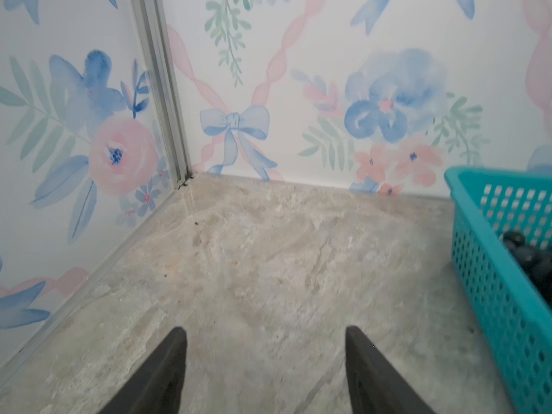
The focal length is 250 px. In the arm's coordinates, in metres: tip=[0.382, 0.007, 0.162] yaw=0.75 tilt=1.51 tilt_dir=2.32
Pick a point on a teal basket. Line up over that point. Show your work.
Teal basket: pixel (540, 374)
Going straight down, the gripper lands: below the picture
Offset right in the picture ≈ 0.177 m
Offset up in the picture ≈ 0.028 m
Picture right, in the arm's axes = (cos(yaw), sin(yaw)) = (cos(0.75), sin(0.75)) = (0.732, 0.682)
Picture up, in the arm's axes = (-sin(yaw), cos(yaw)) = (-0.682, 0.732)
Move = offset right · picture right + offset up · picture up = 0.177 · (0.732, 0.682) + 0.028 · (-0.682, 0.732) = (0.110, 0.141) m
Goal = tip + move = (0.382, 0.007) + (0.110, 0.141) = (0.492, 0.148) m
Distance to move = √(0.110² + 0.141²) = 0.179 m
Lined up before the move (within 0.02 m)? 0.179 ≥ 0.02, so no
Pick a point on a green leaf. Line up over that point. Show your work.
Green leaf: pixel (5, 97)
Going straight down, the gripper lands: below the picture
Offset right in the picture ≈ -0.280 m
Offset up in the picture ≈ 0.229 m
Picture right, in the arm's axes = (cos(yaw), sin(yaw)) = (cos(0.75), sin(0.75)) = (0.732, 0.682)
Picture up, in the arm's axes = (-sin(yaw), cos(yaw)) = (-0.682, 0.732)
Move = offset right · picture right + offset up · picture up = -0.280 · (0.732, 0.682) + 0.229 · (-0.682, 0.732) = (-0.361, -0.023) m
Goal = tip + move = (0.382, 0.007) + (-0.361, -0.023) = (0.021, -0.016) m
Distance to move = √((-0.361)² + (-0.023)²) = 0.362 m
Lined up before the move (within 0.02 m)? 0.362 ≥ 0.02, so no
